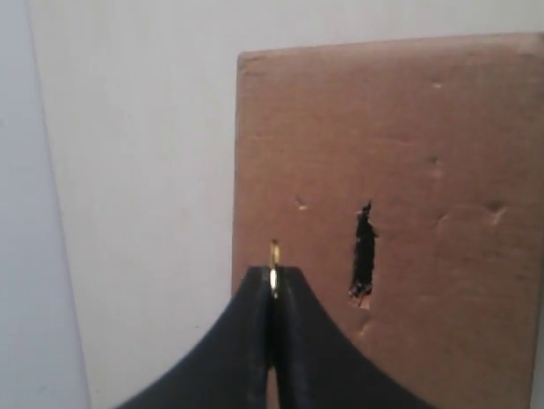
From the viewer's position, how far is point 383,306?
0.19 metres

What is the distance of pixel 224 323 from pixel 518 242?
0.13 m

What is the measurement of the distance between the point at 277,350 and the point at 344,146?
10.9 centimetres

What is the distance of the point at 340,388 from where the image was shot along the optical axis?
6.6cm

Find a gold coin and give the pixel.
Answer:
(274, 253)

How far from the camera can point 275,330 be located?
10.4 cm

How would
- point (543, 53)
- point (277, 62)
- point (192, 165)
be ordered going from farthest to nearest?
point (192, 165) → point (277, 62) → point (543, 53)

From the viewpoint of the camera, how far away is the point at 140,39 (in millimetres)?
371

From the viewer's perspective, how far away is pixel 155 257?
386mm

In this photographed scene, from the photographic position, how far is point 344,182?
191 mm

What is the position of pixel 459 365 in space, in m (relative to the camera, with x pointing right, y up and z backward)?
(0.075, -0.064, -0.177)

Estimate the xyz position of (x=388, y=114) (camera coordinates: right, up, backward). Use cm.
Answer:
(4.9, 3.7, -17.9)

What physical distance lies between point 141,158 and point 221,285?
0.13m

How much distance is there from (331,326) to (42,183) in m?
0.43

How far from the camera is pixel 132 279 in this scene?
40.1 centimetres

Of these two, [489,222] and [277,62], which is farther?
[277,62]

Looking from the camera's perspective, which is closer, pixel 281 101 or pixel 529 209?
pixel 529 209

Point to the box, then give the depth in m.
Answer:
(433, 168), 0.173 m

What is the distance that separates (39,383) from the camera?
1.357 ft
